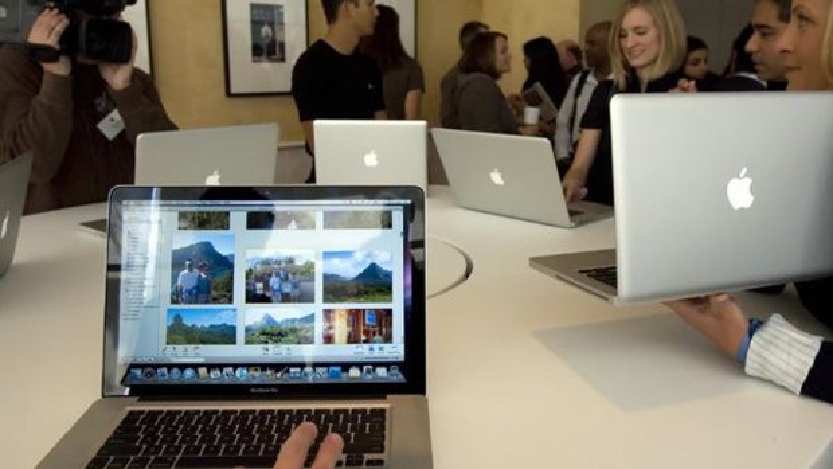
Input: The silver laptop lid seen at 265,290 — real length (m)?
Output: About 0.36m.
